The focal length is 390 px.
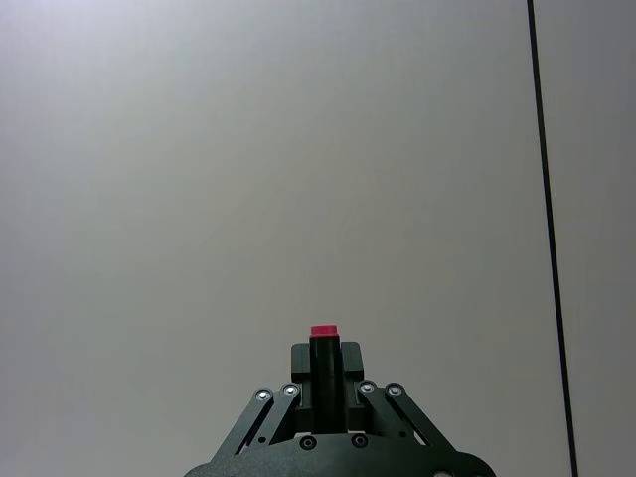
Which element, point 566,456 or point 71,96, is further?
point 71,96

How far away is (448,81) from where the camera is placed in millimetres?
373

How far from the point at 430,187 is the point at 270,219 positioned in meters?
0.165

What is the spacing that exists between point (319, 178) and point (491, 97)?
0.180 meters

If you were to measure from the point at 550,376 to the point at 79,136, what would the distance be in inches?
21.77

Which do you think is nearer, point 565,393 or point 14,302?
point 565,393

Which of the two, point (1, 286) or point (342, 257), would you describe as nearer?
point (342, 257)

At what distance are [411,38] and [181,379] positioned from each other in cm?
43.2

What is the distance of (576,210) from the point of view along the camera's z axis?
0.345 m

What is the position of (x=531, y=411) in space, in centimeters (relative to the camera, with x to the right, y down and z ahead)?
(19.1, 15.7, 35.1)

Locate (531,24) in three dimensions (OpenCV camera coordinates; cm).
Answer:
(19.6, -19.9, 35.9)

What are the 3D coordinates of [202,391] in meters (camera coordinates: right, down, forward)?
(-0.129, 0.168, 0.427)

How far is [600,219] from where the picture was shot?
33.8cm

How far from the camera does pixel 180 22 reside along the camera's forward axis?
16.23 inches

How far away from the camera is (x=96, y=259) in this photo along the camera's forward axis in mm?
449

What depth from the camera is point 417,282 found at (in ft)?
1.281

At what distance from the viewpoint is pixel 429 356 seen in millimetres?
386

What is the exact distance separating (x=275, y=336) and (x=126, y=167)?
0.822 ft

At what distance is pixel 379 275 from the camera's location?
396 millimetres

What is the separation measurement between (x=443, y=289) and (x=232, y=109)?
11.14 inches

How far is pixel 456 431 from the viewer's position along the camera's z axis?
37.4 cm
